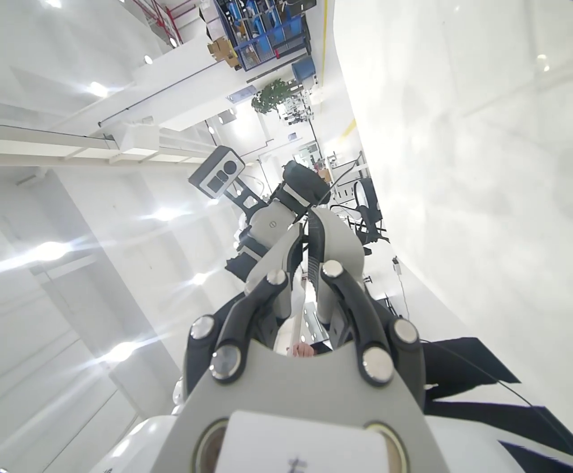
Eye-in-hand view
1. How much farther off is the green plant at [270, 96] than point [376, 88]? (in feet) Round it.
16 feet
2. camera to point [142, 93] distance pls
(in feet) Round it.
14 feet
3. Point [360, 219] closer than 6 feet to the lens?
no
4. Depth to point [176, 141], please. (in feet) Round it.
16 feet
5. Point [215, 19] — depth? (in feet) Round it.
12 feet
